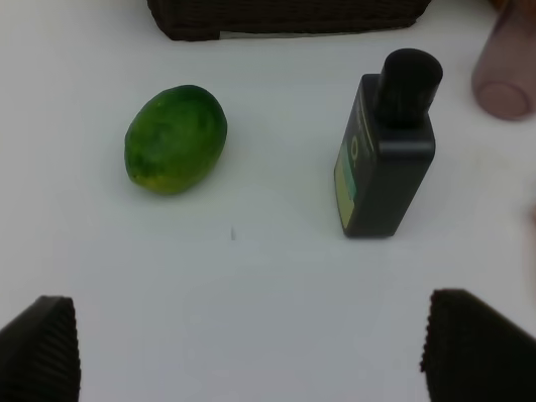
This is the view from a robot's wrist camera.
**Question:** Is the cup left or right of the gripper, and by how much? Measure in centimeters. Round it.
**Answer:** right by 21 centimeters

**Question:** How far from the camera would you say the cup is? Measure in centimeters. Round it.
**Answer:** about 46 centimeters

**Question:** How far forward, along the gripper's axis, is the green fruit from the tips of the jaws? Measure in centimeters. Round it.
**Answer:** about 26 centimeters

